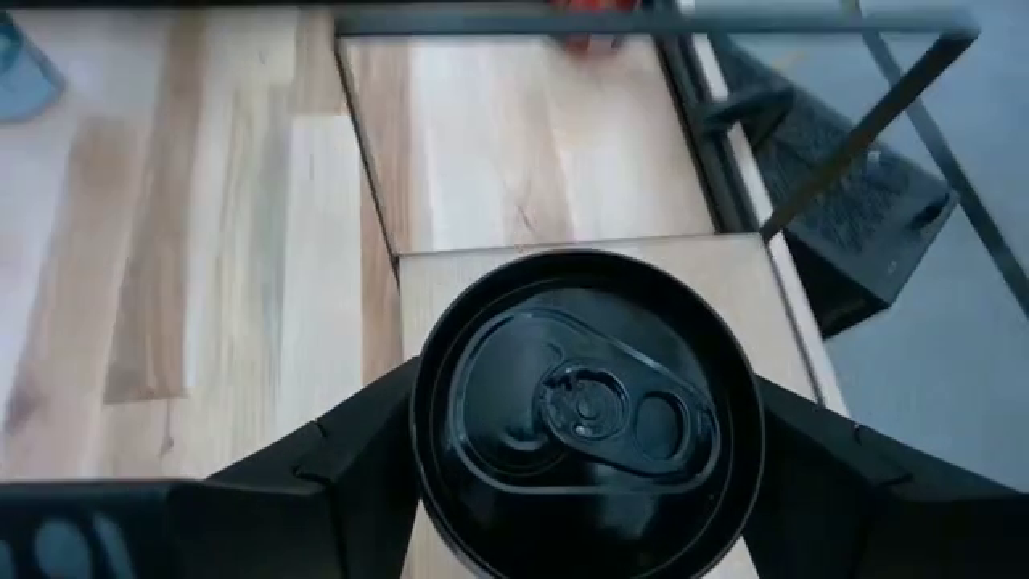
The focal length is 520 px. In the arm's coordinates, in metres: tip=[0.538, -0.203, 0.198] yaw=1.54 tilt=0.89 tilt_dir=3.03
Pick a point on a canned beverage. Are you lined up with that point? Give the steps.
Canned beverage: pixel (29, 78)
Where the gripper would land if lowered vertically: (570, 380)
Gap right in the image ≈ -0.298 m
Gap up in the image ≈ 0.231 m
Image right, in the arm's axes = (cos(yaw), sin(yaw)) = (cos(1.54), sin(1.54)) = (0.031, 1.000)
Image up, in the arm's axes = (-sin(yaw), cos(yaw)) = (-1.000, 0.031)
Move = gap right × image right + gap up × image up = -0.298 × (0.031, 1.000) + 0.231 × (-1.000, 0.031) = (-0.240, -0.291) m
New position = tip + move = (0.538, -0.203) + (-0.240, -0.291) = (0.298, -0.494) m
Distance to move = √((-0.240)² + (-0.291)²) = 0.377 m
Lined up (within 0.02 m)? 0.377 ≥ 0.02, so no
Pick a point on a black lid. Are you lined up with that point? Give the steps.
Black lid: pixel (584, 388)
Where the gripper would land if lowered vertically: (570, 380)
Gap right in the image ≈ -0.004 m
Gap up in the image ≈ -0.011 m
Image right, in the arm's axes = (cos(yaw), sin(yaw)) = (cos(1.54), sin(1.54)) = (0.031, 1.000)
Image up, in the arm's axes = (-sin(yaw), cos(yaw)) = (-1.000, 0.031)
Move = gap right × image right + gap up × image up = -0.004 × (0.031, 1.000) + (-0.011) × (-1.000, 0.031) = (0.011, -0.004) m
New position = tip + move = (0.538, -0.203) + (0.011, -0.004) = (0.549, -0.207) m
Distance to move = √(0.011² + (-0.004)²) = 0.012 m
Lined up (within 0.02 m)? 0.012 < 0.02, so yes
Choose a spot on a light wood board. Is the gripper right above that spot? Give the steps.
Light wood board: pixel (531, 151)
Where the gripper would land if lowered vertically: (570, 380)
Gap right in the image ≈ 0.012 m, ignoring height (the point only appears left of the landing spot because of the viewpoint)
Gap up in the image ≈ 0.220 m
Image right, in the arm's axes = (cos(yaw), sin(yaw)) = (cos(1.54), sin(1.54)) = (0.031, 1.000)
Image up, in the arm's axes = (-sin(yaw), cos(yaw)) = (-1.000, 0.031)
Move = gap right × image right + gap up × image up = 0.012 × (0.031, 1.000) + 0.220 × (-1.000, 0.031) = (-0.220, 0.019) m
New position = tip + move = (0.538, -0.203) + (-0.220, 0.019) = (0.318, -0.184) m
Distance to move = √((-0.220)² + 0.019²) = 0.221 m
Lined up (within 0.02 m)? 0.221 ≥ 0.02, so no
